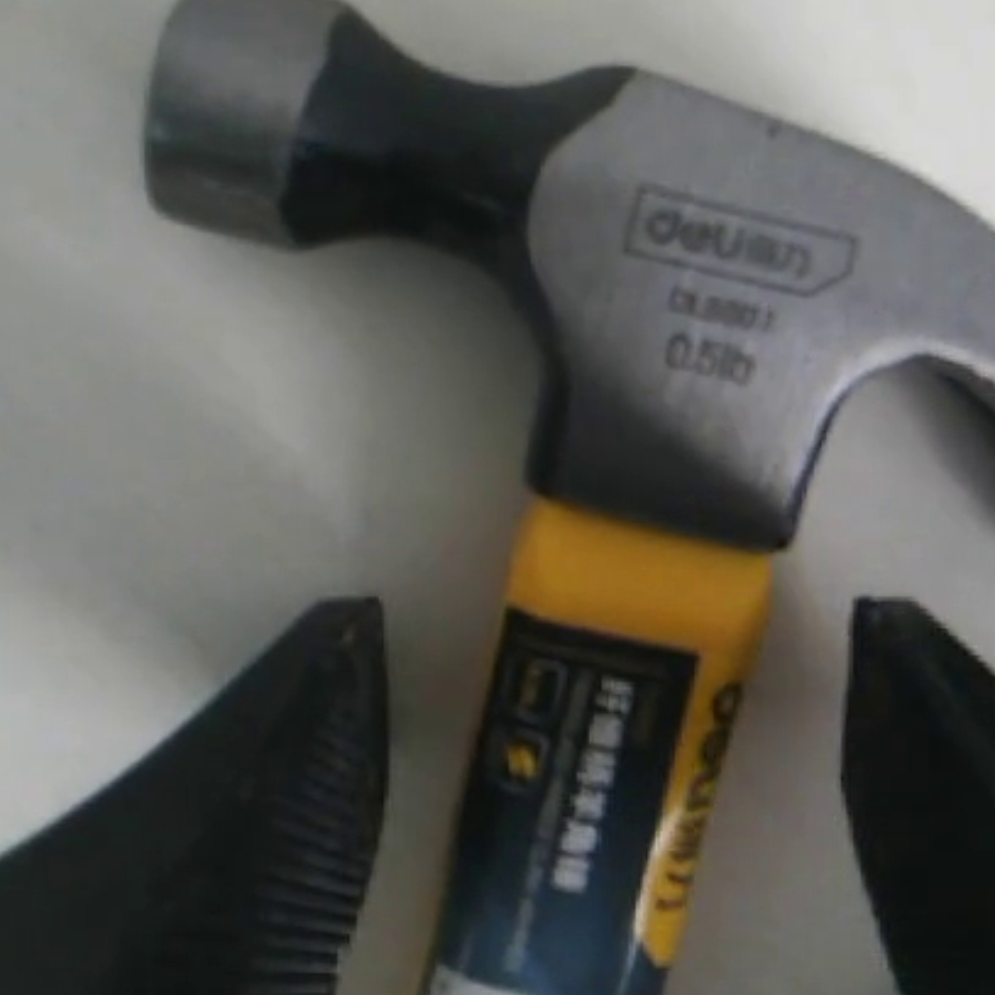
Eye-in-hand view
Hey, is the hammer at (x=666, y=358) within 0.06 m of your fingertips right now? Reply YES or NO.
YES
